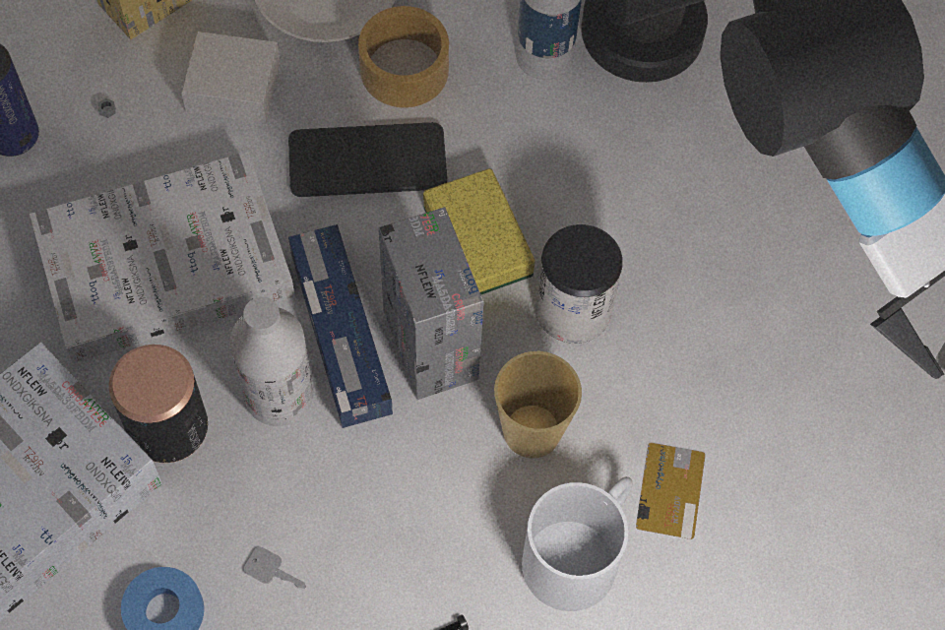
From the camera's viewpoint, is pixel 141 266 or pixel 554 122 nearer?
pixel 141 266

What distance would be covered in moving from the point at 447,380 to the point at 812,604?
0.388 meters

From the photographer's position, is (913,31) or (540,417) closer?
(913,31)

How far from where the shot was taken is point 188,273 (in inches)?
62.80

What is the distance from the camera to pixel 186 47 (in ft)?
5.723

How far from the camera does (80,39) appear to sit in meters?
1.746

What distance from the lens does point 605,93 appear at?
1732 mm

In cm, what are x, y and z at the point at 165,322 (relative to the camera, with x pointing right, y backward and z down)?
(-28.8, -158.2, 0.7)

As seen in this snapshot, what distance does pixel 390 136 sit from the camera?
5.561 ft

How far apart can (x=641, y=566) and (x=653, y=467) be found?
0.096 m

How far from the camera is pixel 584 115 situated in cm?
172.0

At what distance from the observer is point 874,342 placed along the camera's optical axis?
5.312 feet

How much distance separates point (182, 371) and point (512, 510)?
32.4 cm

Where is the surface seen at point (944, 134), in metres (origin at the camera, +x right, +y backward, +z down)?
(0.482, -1.720, -0.184)

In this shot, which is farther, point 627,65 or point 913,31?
point 627,65

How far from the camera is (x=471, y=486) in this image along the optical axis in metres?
1.548

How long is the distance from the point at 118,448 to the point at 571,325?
1.401 ft
